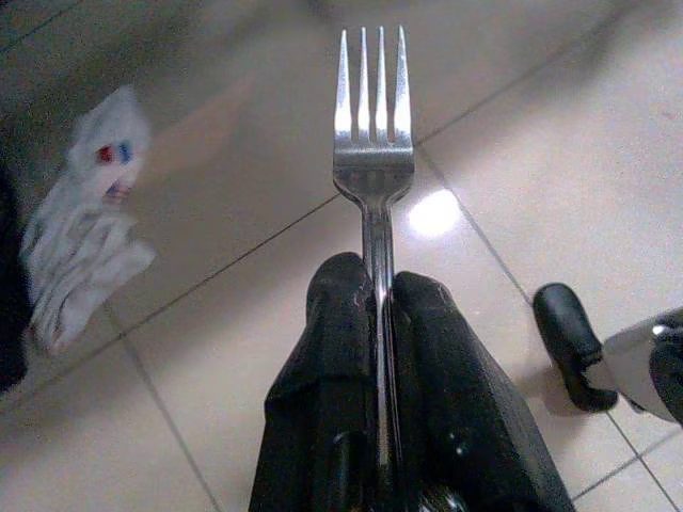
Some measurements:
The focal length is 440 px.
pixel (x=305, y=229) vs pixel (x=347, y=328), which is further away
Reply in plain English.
From the camera's viewpoint, the farther of pixel (x=305, y=229) and pixel (x=347, y=328) is pixel (x=305, y=229).

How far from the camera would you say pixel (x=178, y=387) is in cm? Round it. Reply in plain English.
From the viewpoint of this photo, pixel (x=178, y=387) is 70 cm away.

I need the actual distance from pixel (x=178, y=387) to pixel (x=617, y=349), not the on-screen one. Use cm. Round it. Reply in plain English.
Measured in 3D, the distance from pixel (x=178, y=387) to pixel (x=617, y=349) is 62 cm.

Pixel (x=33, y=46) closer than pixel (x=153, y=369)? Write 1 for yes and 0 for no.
0

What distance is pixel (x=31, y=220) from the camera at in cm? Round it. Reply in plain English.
The photo places pixel (x=31, y=220) at a depth of 72 cm.

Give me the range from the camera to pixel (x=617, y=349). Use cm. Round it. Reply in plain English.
Along the camera's viewing axis, pixel (x=617, y=349) is 47 cm out.

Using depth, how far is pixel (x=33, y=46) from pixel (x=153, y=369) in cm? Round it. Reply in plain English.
Pixel (x=33, y=46) and pixel (x=153, y=369) sit about 65 cm from each other.

